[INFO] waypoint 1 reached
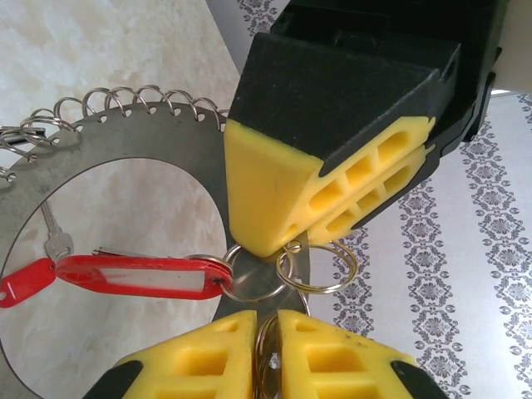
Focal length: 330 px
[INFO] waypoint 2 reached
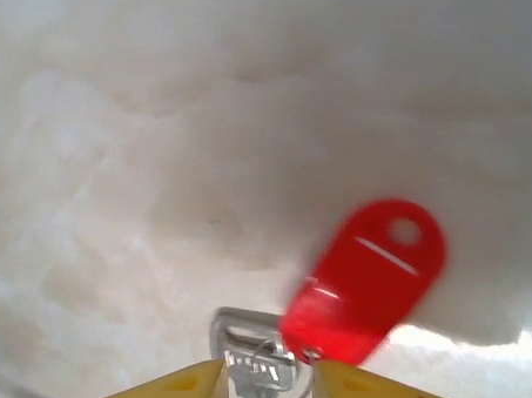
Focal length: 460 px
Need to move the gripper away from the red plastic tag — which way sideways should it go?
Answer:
left
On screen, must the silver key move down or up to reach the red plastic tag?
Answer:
up
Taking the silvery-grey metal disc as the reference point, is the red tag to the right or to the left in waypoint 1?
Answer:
left
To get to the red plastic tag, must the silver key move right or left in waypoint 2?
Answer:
right
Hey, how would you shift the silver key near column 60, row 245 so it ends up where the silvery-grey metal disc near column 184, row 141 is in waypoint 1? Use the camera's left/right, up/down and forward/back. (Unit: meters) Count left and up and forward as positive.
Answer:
-0.138, 0.061, -0.134
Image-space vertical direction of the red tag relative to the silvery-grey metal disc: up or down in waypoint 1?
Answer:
down
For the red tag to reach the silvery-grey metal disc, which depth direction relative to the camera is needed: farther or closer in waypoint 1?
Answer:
closer
